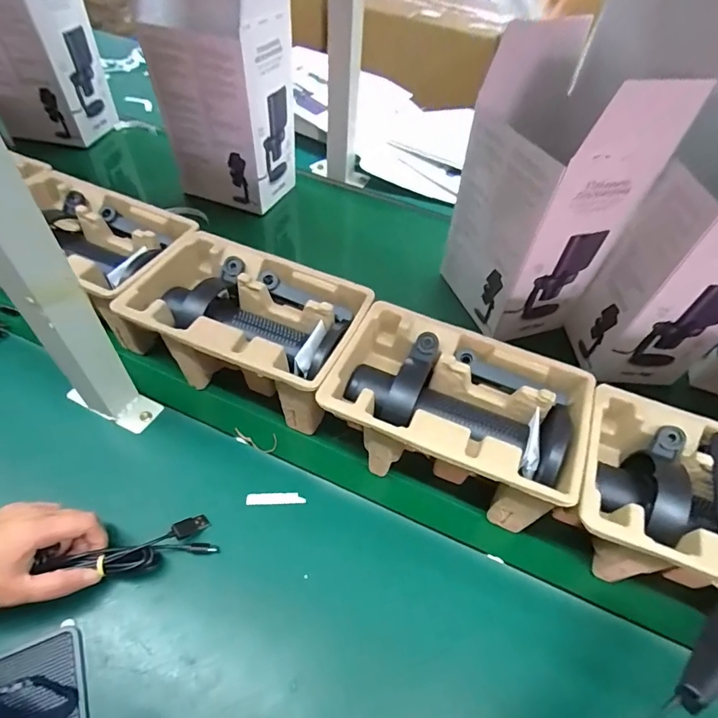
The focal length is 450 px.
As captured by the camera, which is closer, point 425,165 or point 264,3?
point 264,3

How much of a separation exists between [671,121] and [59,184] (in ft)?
2.18

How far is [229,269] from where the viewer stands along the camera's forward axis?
50.0 cm

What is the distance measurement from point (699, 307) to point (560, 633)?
1.133 feet

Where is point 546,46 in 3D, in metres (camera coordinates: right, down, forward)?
(0.187, -0.310, 0.470)

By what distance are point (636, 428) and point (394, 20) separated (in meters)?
1.30

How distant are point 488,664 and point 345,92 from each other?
28.16 inches

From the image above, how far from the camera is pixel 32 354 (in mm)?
533

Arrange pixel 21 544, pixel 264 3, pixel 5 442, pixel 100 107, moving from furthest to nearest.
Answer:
1. pixel 100 107
2. pixel 264 3
3. pixel 5 442
4. pixel 21 544

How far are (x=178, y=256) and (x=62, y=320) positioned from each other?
0.516ft

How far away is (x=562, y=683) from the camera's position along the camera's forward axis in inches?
13.27

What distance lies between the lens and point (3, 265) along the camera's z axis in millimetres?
329

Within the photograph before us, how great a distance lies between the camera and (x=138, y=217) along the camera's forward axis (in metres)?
0.56

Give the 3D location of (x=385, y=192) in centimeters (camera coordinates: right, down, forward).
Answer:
(4.7, -28.9, 80.9)

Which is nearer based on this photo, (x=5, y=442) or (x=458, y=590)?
(x=458, y=590)

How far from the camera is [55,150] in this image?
882mm

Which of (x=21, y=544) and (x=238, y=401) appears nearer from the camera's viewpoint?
(x=21, y=544)

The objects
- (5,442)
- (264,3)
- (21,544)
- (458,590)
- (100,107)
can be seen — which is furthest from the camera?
(100,107)

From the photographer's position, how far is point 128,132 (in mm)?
910

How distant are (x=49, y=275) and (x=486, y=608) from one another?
0.46 metres

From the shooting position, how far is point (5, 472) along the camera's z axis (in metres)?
0.46

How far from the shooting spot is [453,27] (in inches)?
51.90

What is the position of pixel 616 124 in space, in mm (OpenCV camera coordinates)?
(216, -194, 389)
